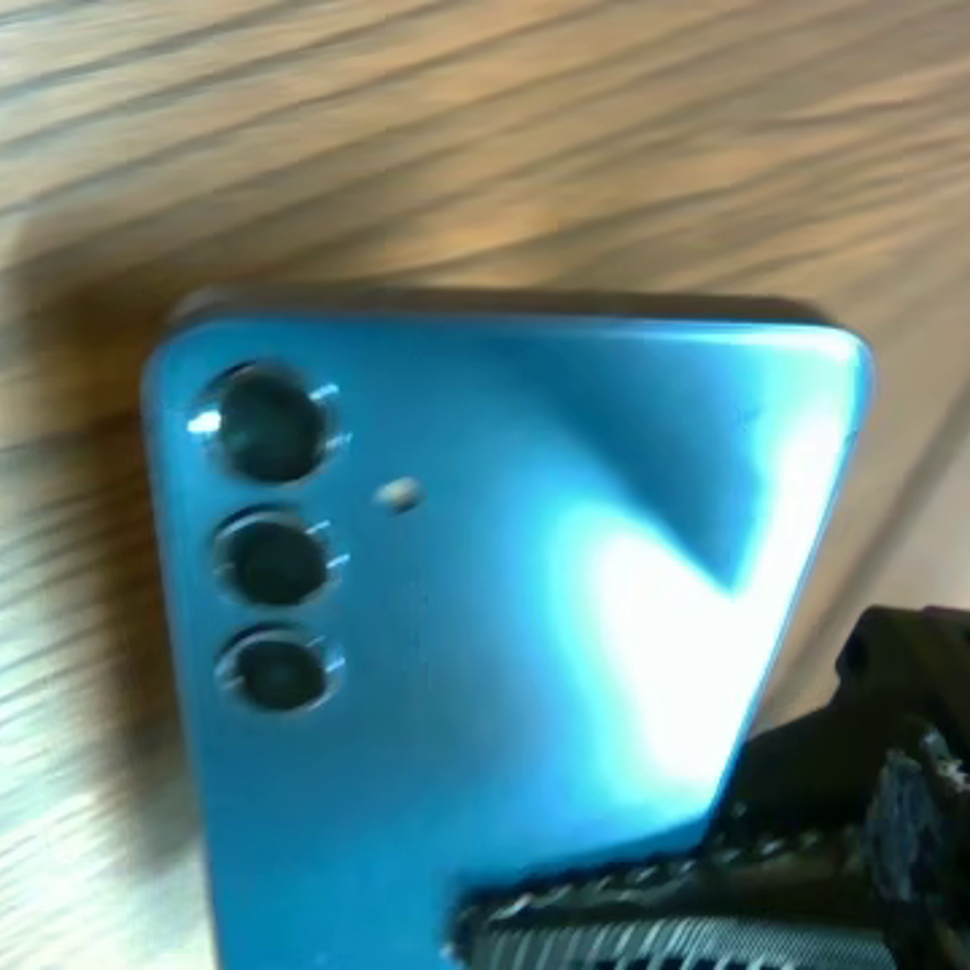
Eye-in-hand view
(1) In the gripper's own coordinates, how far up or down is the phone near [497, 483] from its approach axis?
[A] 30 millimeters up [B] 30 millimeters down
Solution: A
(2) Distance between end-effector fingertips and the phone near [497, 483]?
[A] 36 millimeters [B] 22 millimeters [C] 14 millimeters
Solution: A
